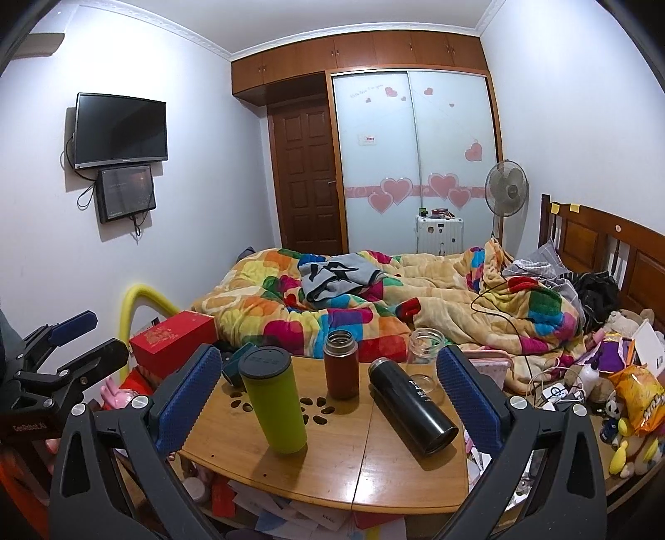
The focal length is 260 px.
Is the breadth of the brown bottle smaller than 110 mm?
=> Yes
Compute the depth of the brown bottle in camera coordinates.
=> 412 mm
Of the table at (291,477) and the black flask, which sits deeper in the scene?
=> The black flask
